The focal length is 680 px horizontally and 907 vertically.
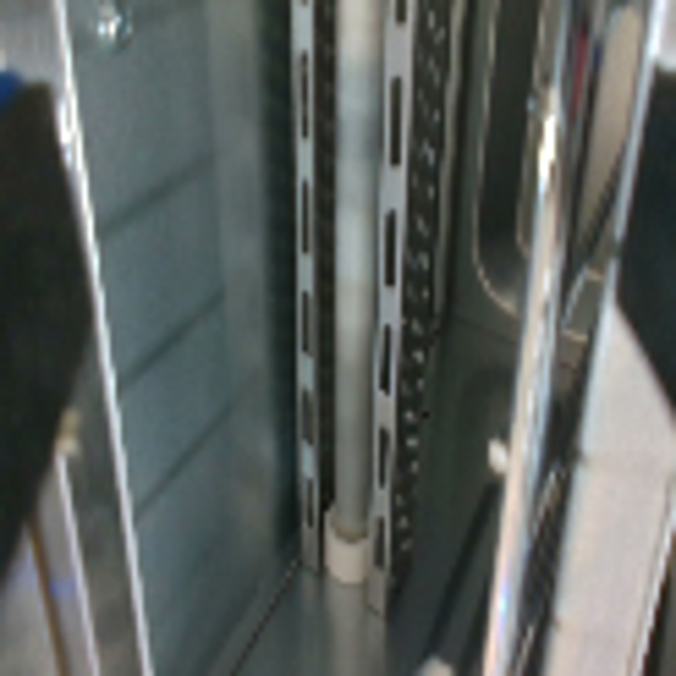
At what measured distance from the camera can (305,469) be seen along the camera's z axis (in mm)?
199

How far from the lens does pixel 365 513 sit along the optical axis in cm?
19.7

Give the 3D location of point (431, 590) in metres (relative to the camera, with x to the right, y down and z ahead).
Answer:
(0.028, 0.057, 0.204)

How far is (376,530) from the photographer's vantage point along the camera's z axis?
0.637 ft

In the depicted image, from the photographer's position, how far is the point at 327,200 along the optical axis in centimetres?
17.2

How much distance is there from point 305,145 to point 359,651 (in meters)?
0.105

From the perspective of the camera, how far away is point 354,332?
0.580 ft

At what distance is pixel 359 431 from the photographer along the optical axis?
186mm

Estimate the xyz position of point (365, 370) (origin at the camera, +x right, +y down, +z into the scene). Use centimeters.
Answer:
(0.7, 0.7, 18.0)

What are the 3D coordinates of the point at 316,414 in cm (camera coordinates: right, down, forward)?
(-0.6, 1.6, 19.2)

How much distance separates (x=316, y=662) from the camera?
189 millimetres

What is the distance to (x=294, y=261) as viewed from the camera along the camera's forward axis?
0.592 ft

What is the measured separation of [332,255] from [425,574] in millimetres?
82

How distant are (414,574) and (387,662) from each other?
0.025 meters

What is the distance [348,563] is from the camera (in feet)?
0.662
